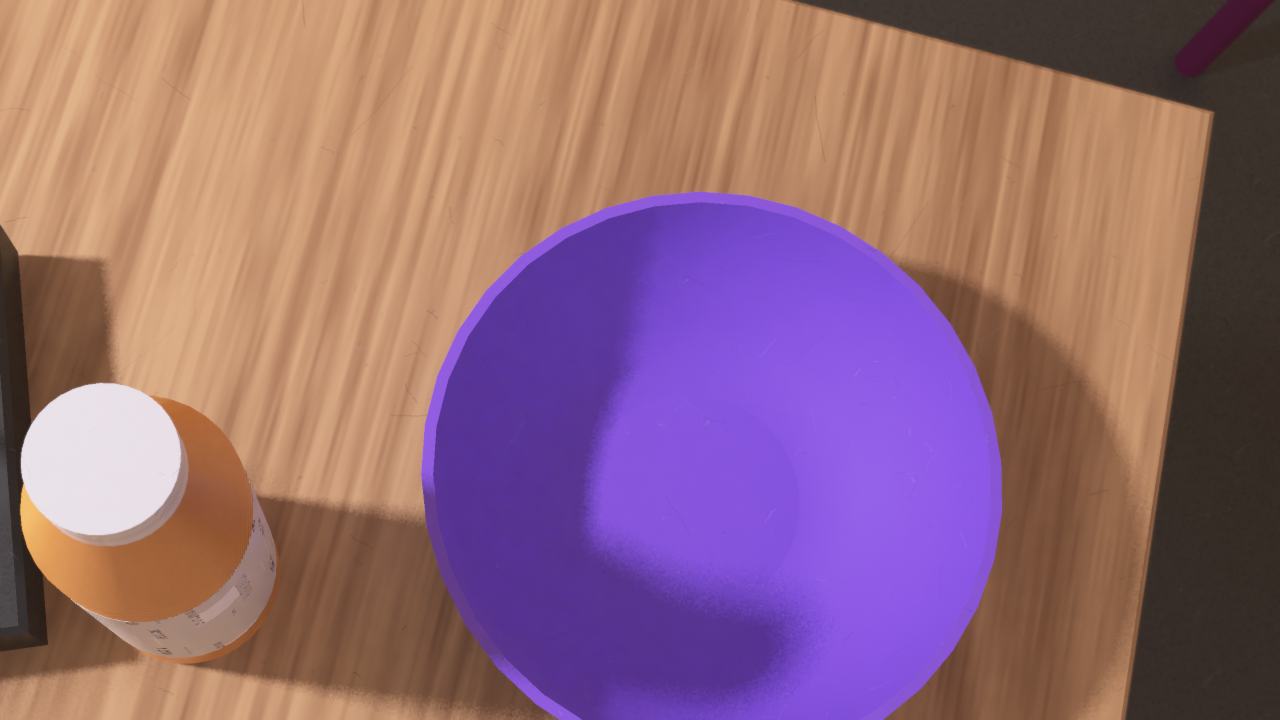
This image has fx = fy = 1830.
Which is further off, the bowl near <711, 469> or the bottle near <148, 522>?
the bowl
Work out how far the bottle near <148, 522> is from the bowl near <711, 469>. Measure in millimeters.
200 mm
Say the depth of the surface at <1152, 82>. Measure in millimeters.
1607 mm
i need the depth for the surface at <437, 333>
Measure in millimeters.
523 mm
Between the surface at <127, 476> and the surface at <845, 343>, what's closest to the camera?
the surface at <127, 476>
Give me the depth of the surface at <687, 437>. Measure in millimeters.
519 mm
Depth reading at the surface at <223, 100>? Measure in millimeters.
533 mm
